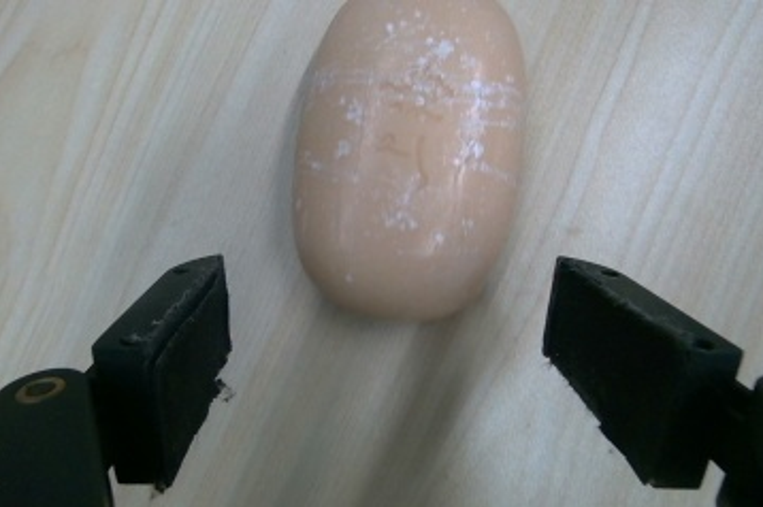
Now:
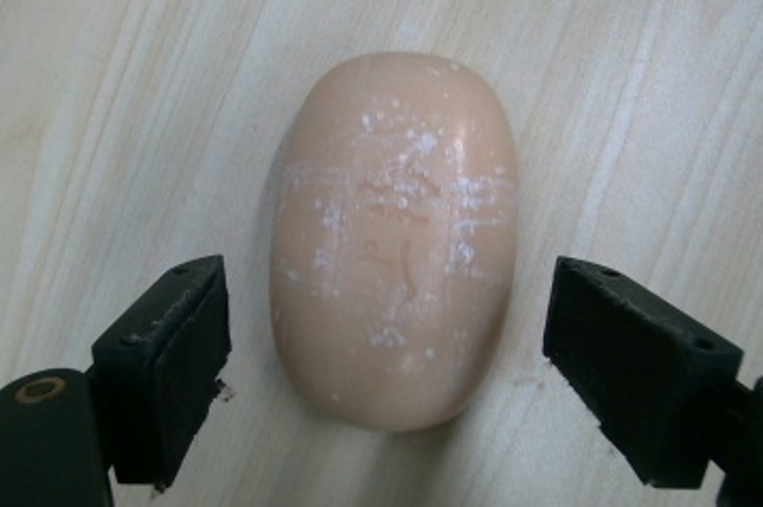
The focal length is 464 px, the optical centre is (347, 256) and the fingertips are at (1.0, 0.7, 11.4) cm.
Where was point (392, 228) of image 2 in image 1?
[409, 123]
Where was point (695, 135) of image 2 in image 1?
[695, 71]
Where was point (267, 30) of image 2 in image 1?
out of view
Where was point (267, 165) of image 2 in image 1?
[294, 85]
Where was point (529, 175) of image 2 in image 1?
[537, 103]
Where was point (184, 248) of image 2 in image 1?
[213, 158]
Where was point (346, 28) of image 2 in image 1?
out of view
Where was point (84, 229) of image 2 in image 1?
[121, 136]
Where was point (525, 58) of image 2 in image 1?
out of view
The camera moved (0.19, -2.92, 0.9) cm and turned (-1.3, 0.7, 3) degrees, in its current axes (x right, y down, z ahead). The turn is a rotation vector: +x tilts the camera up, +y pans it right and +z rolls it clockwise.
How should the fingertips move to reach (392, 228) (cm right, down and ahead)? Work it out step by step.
Match in image 1: (409, 123)
Lens distortion: small
With the camera's turn undone = (409, 123) rotated by (1.3, -0.7, -3) degrees = (396, 109)
Shift in y = 109 - 228 = -119 px
Pixels from centre = 109 - 256 = -147 px
Depth = (focal length * move down - pixels from centre * move ahead) / shift = (464 * (-2.92) - (-147) * 0.9) / (-119) = (-1354.88 - (-132.3)) / (-119) = -1222.58 / (-119) = 10.3 cm
Right of the camera = (x - centre x) * depth / focal length = (392 - 347) * 10.3 / 464 = 1.0 cm
Down from the camera = (y - centre y) * depth / focal length = (228 - 256) * 10.3 / 464 = -0.6 cm
From the fingertips = (right, down, depth) - fingertips = (1.0, -0.6, 10.3) - (1.0, 0.7, 11.4) = (0.0, -1.3, -1.1) cm
Would the fingertips close on that exact spot? maybe
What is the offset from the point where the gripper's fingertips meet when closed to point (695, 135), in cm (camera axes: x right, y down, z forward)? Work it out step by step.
Match in image 1: (695, 71)
Lens distortion: small
With the camera's turn undone = (695, 71) rotated by (1.3, -0.7, -3) degrees = (679, 43)
Shift in y = 43 - 135 = -92 px
Pixels from centre = 43 - 256 = -213 px
Depth = (focal length * move down - pixels from centre * move ahead) / shift = (464 * (-2.92) - (-213) * 0.9) / (-92) = (-1354.88 - (-191.7)) / (-92) = -1163.18 / (-92) = 12.6 cm
Right of the camera: about 9.6 cm
Down from the camera: about -3.3 cm
From the fingertips = (right, down, depth) - fingertips = (9.6, -3.3, 12.6) - (1.0, 0.7, 11.4) = (8.6, -4.0, 1.2) cm
Would the fingertips close on that exact spot? no
